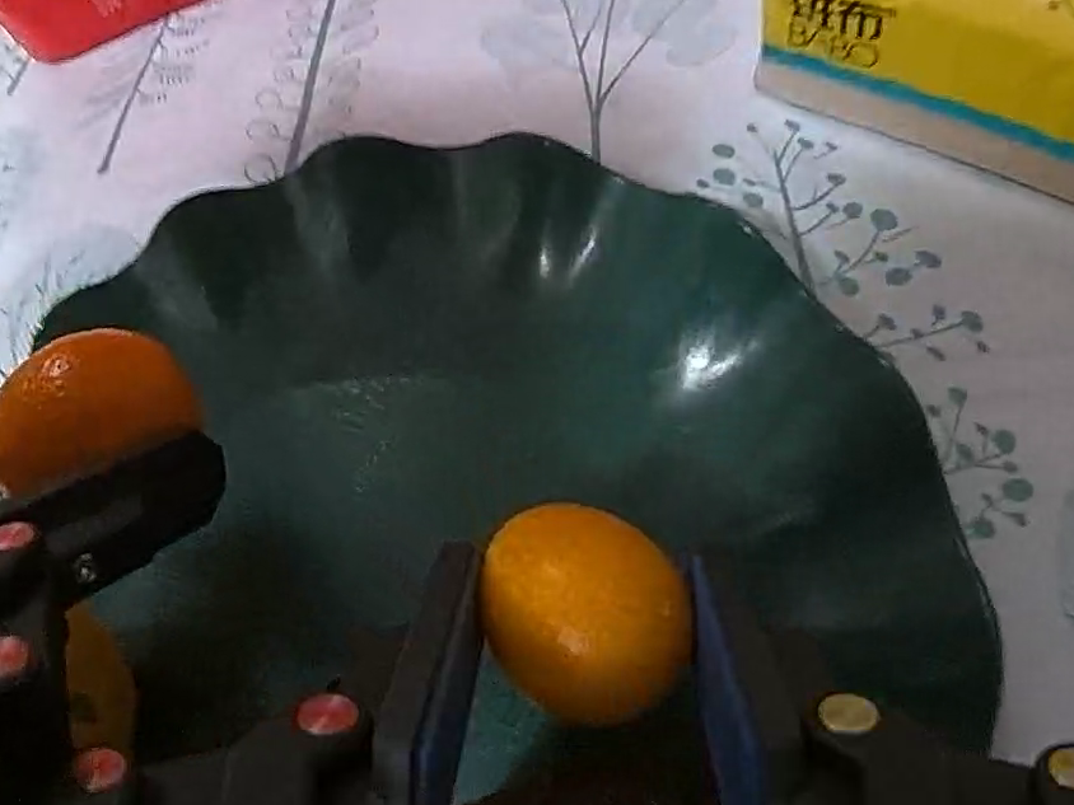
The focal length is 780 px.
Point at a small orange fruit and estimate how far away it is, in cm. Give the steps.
Pixel: (583, 604)
Edge pixels: (514, 681), (652, 542)
Size in pixels = √((652 - 514)² + (681 - 542)²) = 196 px
Physical size ≈ 2.9 cm
Distance from the camera = focal length × physical size / size in pixels = 780 × 2.9 / 196 = 11.5 cm
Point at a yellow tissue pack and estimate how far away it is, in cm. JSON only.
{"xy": [1000, 19], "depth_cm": 14.0}
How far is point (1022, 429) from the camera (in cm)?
14.9
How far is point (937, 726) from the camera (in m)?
0.107
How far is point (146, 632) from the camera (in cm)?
15.1
